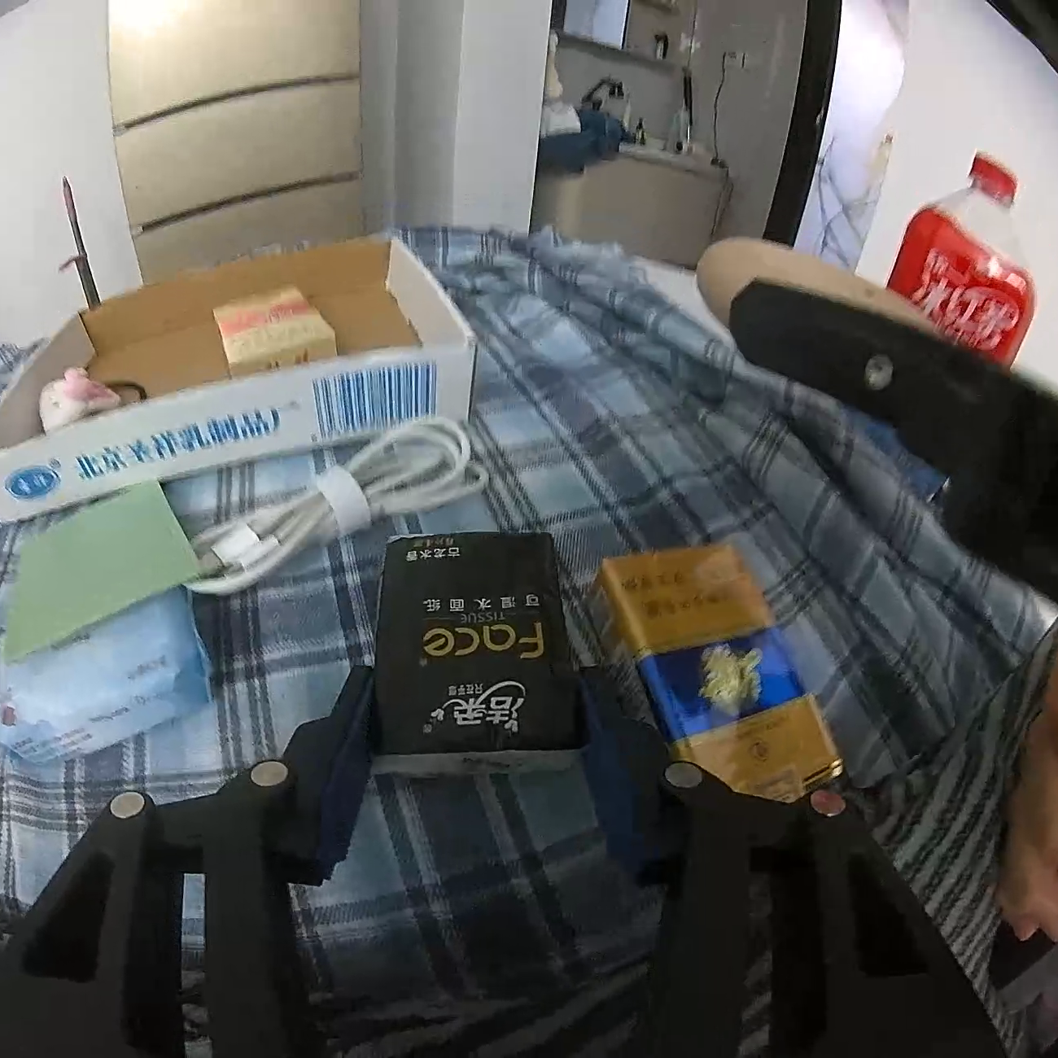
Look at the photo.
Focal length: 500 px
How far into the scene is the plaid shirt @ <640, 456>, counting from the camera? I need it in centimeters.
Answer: roughly 20.3 cm
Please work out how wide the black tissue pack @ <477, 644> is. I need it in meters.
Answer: roughly 0.046 m
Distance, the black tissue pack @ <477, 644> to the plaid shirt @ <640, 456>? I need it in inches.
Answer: roughly 5.1 in
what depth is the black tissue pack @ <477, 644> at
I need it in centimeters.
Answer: roughly 11.3 cm
